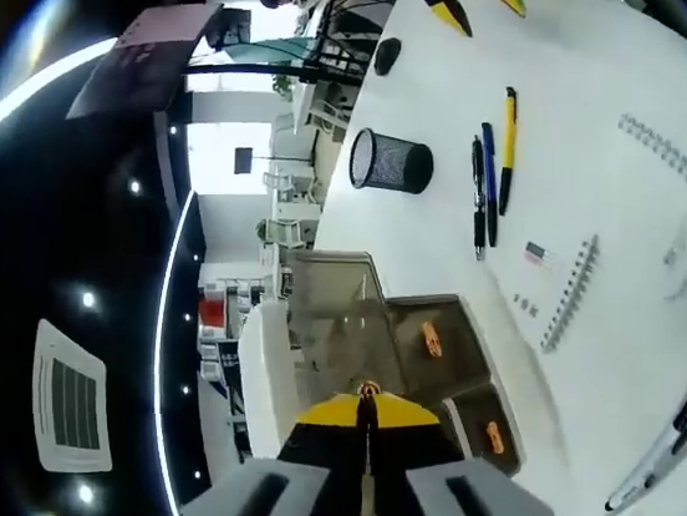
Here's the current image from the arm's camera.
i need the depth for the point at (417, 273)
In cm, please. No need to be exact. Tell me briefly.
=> Relative to the camera, the point at (417, 273) sits at a depth of 38 centimeters.
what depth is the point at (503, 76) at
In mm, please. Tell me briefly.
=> The point at (503, 76) is at a depth of 201 millimeters.
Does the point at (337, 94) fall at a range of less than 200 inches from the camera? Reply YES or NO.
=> YES
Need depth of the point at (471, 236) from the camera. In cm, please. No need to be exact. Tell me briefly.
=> The point at (471, 236) lies at roughly 28 centimeters from the camera.
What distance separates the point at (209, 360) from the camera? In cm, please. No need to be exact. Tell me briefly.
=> The range from the camera to the point at (209, 360) is 439 centimeters.
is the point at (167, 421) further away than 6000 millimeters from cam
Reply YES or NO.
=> NO
